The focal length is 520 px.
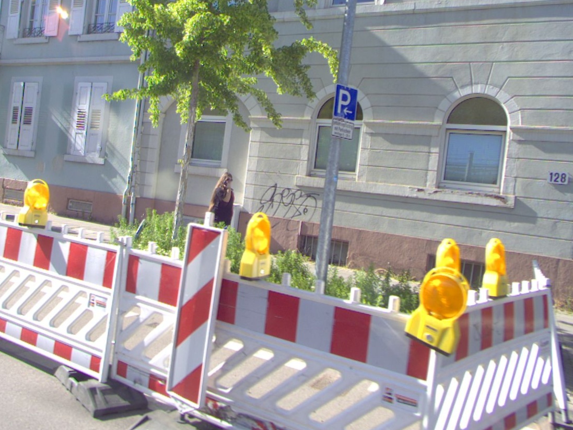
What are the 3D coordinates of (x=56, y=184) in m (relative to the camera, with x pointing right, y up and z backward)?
(-6.58, 0.83, -14.06)

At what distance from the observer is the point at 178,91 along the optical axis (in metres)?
8.62

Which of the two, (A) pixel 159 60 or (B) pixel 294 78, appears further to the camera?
(A) pixel 159 60

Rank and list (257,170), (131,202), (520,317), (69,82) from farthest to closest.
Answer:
(69,82) → (131,202) → (257,170) → (520,317)

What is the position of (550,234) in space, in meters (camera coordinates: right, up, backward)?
(4.48, -0.31, -9.49)

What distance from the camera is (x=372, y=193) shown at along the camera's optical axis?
10.6 meters

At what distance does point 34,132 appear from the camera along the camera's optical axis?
47.4ft

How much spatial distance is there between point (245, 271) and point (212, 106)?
2.56 metres

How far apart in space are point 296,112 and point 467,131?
343 centimetres

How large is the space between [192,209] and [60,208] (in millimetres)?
4340

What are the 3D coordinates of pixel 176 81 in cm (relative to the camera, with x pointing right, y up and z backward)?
(-173, 202, -788)

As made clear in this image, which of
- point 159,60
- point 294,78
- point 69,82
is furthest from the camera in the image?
point 69,82

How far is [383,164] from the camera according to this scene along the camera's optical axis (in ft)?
34.5

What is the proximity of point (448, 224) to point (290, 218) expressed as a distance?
3187mm

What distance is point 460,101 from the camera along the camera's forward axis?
10154mm

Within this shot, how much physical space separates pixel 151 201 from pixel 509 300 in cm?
1044

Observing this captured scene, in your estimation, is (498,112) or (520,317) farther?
(498,112)

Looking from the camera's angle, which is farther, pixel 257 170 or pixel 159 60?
pixel 257 170

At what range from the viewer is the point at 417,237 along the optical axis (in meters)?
10.3

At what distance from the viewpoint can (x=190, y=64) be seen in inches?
296

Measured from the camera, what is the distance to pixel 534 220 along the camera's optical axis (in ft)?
31.4

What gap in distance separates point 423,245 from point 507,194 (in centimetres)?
169

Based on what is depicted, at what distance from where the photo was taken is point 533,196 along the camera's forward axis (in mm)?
9576
